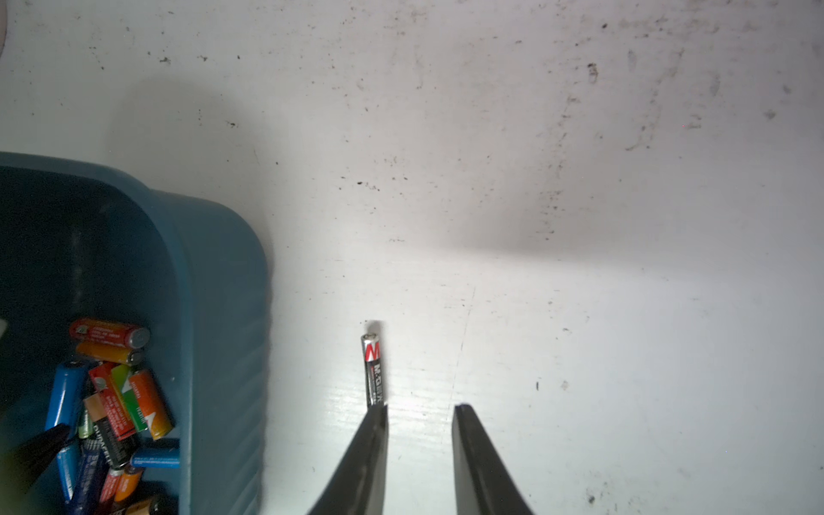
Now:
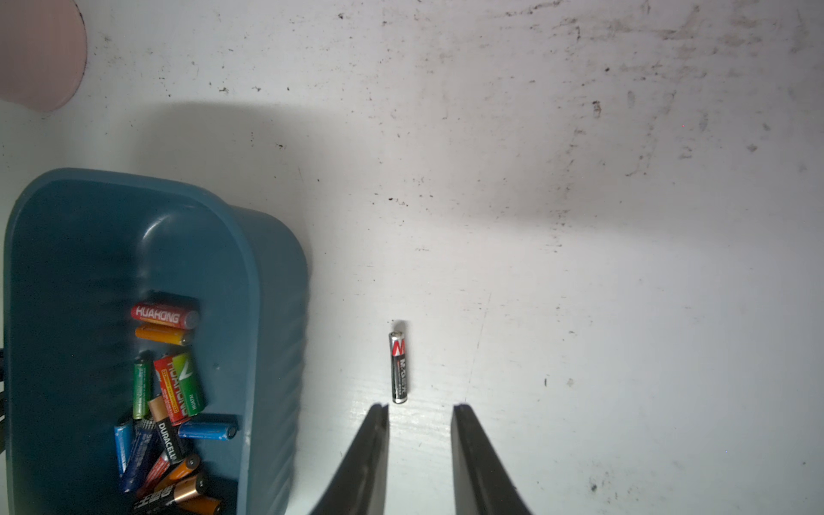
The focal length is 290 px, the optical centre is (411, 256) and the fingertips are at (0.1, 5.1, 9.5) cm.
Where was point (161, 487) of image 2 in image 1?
[111, 511]
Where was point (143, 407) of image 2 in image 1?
[88, 425]
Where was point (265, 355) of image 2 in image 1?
[211, 360]
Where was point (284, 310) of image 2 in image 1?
[235, 310]
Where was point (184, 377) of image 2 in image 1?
[127, 389]
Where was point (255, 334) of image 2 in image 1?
[191, 335]
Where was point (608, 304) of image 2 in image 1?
[606, 297]
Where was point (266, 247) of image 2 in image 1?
[202, 241]
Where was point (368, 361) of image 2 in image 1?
[340, 367]
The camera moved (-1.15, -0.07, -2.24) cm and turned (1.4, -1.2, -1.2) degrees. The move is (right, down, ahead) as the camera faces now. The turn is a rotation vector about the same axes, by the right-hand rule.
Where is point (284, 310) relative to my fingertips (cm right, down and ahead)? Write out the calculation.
Same point in image 1: (235, 310)
Lens distortion: small
Without the rotation = (235, 310) rotated by (-1.4, 1.2, 1.2) degrees = (241, 313)
Parallax in x = 241 - 284 = -43 px
Pixels from centre = 241 - 411 = -170 px
Depth = (focal length * move right - pixels from centre * move ahead) / parallax = (290 * (-1.15) - (-170) * (-2.24)) / (-43) = (-333.5 - 380.8) / (-43) = -714.3 / (-43) = 16.6 cm
Right of the camera: about -7.3 cm
Down from the camera: about 2.9 cm
Offset = (right, down, depth) - fingertips = (-7.3, 2.9, 16.6) - (0.1, 5.1, 9.5) = (-7.4, -2.2, 7.1) cm
If I closed now, would that point be between the fingertips? no
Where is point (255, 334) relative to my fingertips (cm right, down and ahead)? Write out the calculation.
Same point in image 1: (191, 335)
Lens distortion: small
Without the rotation = (191, 335) rotated by (-1.4, 1.2, 1.2) degrees = (197, 337)
Parallax in x = 197 - 255 = -58 px
Pixels from centre = 197 - 411 = -214 px
Depth = (focal length * move right - pixels from centre * move ahead) / parallax = (290 * (-1.15) - (-214) * (-2.24)) / (-58) = (-333.5 - 479.36) / (-58) = -812.86 / (-58) = 14.0 cm
Right of the camera: about -7.5 cm
Down from the camera: about 3.5 cm
Offset = (right, down, depth) - fingertips = (-7.5, 3.5, 14.0) - (0.1, 5.1, 9.5) = (-7.6, -1.6, 4.5) cm
If I closed now, would that point be between the fingertips? no
